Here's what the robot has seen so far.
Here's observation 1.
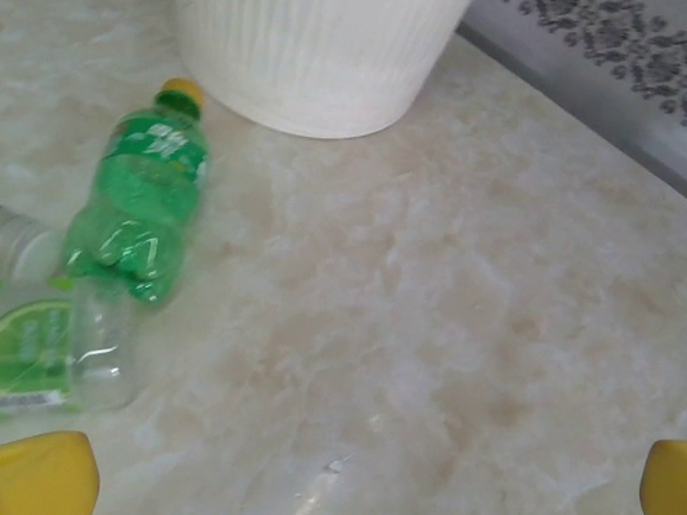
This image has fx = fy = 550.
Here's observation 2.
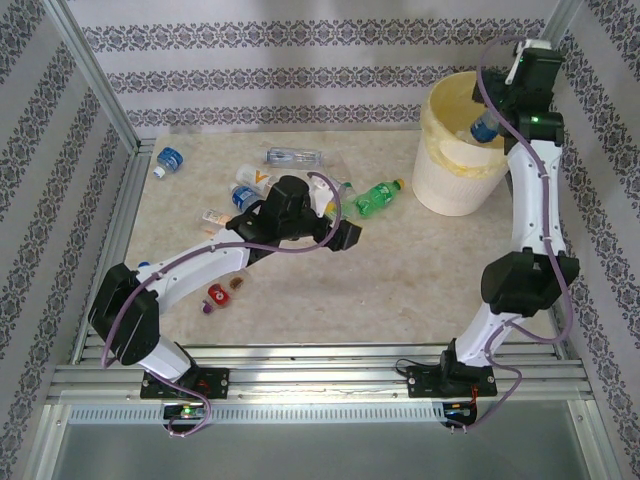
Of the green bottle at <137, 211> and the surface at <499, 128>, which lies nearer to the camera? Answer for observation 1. The green bottle at <137, 211>.
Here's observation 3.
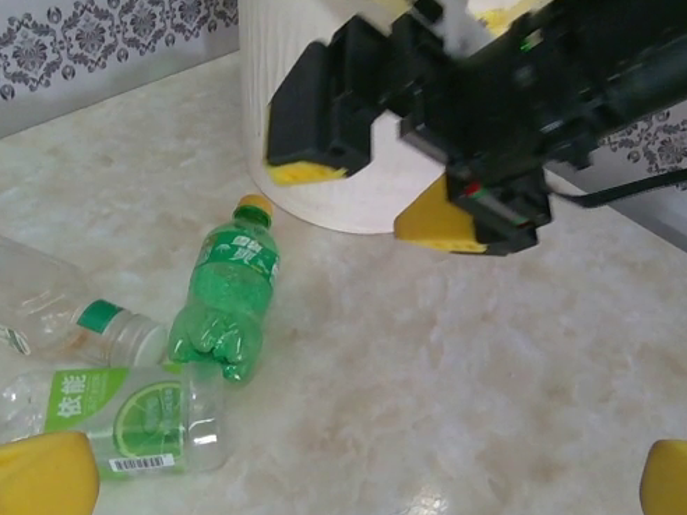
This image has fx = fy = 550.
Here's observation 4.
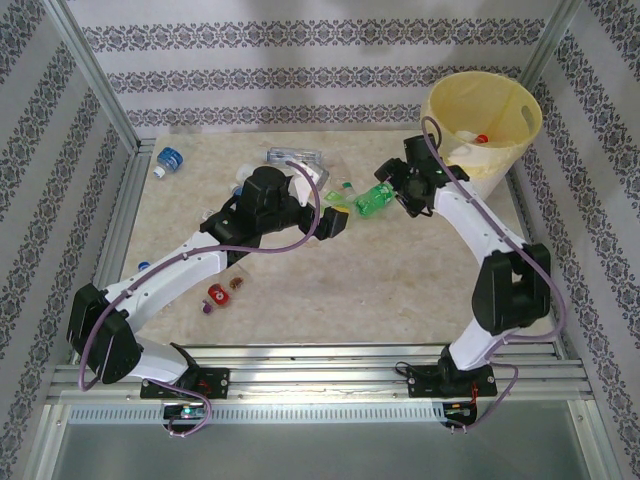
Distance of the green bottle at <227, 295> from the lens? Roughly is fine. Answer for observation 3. Roughly 38 centimetres.
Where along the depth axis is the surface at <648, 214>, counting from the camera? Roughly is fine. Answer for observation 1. Roughly 50 centimetres.
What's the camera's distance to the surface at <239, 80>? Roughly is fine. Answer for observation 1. Roughly 41 centimetres.
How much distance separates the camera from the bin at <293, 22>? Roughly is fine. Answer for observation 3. Roughly 38 centimetres.
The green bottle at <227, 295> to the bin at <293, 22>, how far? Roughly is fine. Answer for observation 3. Roughly 19 centimetres.
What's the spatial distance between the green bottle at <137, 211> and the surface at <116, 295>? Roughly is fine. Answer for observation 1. Roughly 5 centimetres.
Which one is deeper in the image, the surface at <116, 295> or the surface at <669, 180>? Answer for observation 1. The surface at <669, 180>.
